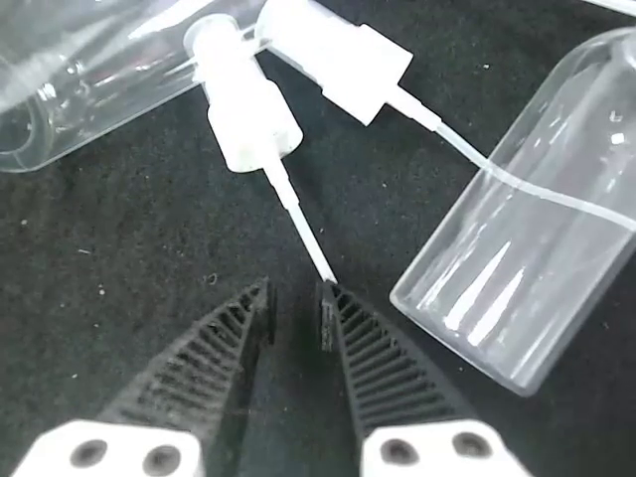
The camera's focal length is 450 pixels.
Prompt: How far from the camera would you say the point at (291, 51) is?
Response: ~129 millimeters

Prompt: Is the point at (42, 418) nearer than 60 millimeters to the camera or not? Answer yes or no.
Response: no

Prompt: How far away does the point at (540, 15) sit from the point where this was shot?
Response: ~140 millimeters

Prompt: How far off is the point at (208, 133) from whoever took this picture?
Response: ~137 millimeters

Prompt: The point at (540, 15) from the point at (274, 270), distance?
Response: ~114 millimeters

